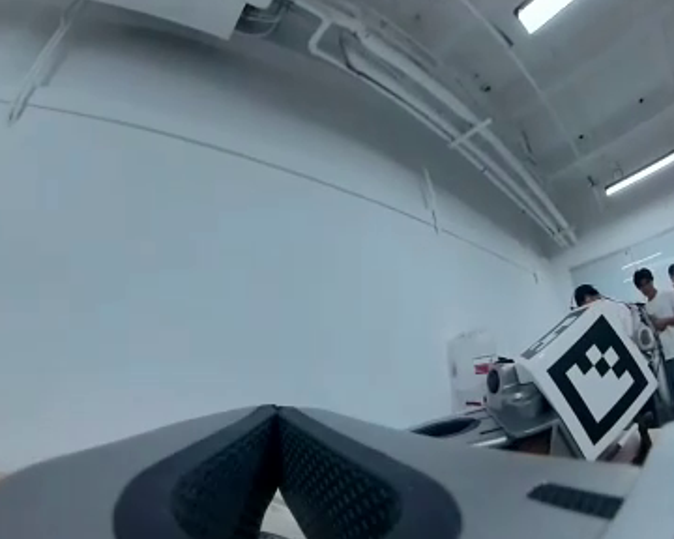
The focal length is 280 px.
* **viewer distance to the point at (152, 180):** 99.0 centimetres
* **viewer distance to the point at (229, 73):** 147.9 centimetres
* **the point at (362, 92) vs the point at (182, 167) farther:** The point at (362, 92)
* **camera depth of the point at (289, 337):** 117.5 centimetres
* **camera-to-point at (171, 231) distance:** 98.5 centimetres
* **depth to the point at (238, 174):** 127.1 centimetres
* **distance from the point at (238, 174) to the point at (362, 92):** 176.7 centimetres
